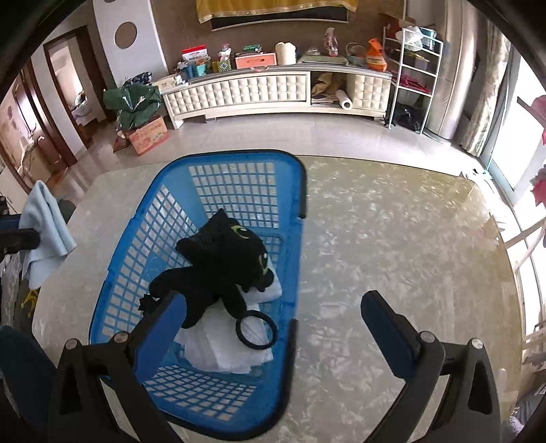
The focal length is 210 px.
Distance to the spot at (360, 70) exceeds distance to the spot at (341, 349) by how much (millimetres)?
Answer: approximately 761 millimetres
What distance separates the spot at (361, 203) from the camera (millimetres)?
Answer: approximately 346 millimetres
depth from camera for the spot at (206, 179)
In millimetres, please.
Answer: approximately 261 millimetres
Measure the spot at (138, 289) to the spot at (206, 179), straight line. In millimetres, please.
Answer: approximately 163 millimetres
